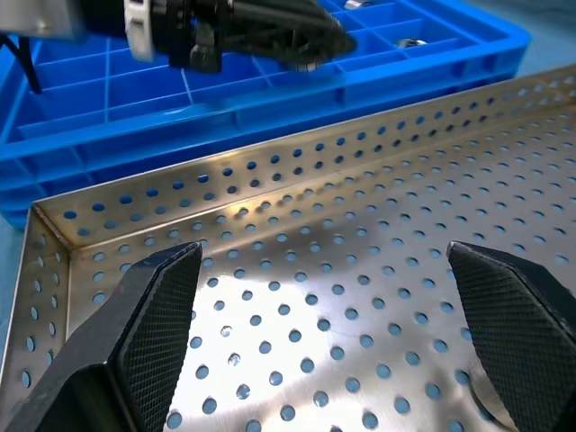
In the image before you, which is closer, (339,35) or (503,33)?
(339,35)

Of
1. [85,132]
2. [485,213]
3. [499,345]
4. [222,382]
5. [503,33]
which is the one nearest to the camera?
[499,345]

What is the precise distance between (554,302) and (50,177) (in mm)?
220

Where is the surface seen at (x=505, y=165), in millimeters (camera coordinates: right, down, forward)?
(156, -35, 245)

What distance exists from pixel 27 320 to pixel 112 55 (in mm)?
246

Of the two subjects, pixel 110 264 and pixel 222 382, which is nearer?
pixel 222 382

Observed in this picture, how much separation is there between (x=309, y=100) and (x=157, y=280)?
0.17m

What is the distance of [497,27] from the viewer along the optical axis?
0.27 m

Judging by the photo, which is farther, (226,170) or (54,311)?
(226,170)

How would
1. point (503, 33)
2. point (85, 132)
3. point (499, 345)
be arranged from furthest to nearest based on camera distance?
point (503, 33)
point (85, 132)
point (499, 345)

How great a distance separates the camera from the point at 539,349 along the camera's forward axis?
0.211 ft

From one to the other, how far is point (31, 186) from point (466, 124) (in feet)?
0.95

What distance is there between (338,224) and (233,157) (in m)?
0.07

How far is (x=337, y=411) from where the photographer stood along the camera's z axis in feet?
0.48

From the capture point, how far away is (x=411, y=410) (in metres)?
0.14

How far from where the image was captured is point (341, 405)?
14.7 centimetres

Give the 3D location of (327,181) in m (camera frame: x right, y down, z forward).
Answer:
(0.030, -0.023, 0.242)

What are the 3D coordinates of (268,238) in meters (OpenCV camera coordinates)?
(-0.009, 0.014, 0.212)

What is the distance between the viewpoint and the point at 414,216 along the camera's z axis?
217 mm

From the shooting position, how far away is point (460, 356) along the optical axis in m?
0.16

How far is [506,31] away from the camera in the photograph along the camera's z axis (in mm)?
260

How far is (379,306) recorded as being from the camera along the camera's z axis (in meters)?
0.18

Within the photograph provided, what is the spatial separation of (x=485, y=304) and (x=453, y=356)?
91mm
